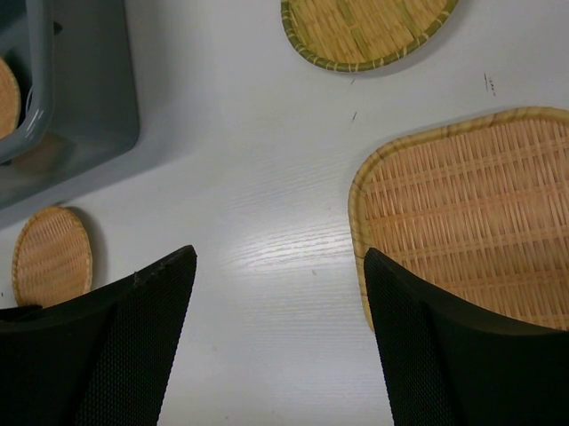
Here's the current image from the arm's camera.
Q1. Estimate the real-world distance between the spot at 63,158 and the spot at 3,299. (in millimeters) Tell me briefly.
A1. It comes to 314 millimeters.

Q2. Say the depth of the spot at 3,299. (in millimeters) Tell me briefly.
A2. Looks like 564 millimeters.

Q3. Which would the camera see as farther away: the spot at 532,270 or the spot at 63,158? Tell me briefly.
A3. The spot at 63,158 lies farther out.

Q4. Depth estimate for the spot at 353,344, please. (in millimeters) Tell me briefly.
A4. 325 millimeters, roughly.

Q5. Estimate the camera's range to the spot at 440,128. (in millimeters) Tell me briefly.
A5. It's about 287 millimeters away.

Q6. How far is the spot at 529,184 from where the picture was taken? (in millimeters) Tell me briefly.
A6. Its depth is about 266 millimeters.

